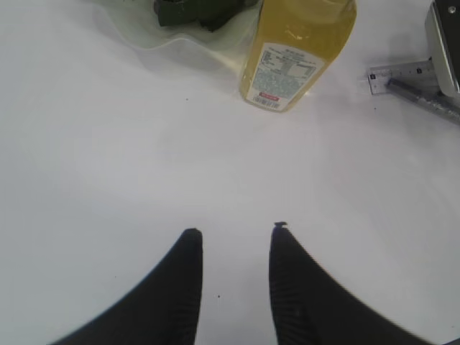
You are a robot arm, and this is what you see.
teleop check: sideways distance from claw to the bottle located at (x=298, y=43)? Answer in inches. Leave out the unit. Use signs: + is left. -1.6
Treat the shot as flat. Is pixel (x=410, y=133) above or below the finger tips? above
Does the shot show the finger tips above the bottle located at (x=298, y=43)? no
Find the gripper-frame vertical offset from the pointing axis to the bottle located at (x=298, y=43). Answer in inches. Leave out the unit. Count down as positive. -2.4
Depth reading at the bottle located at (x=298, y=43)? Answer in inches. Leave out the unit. 8.8
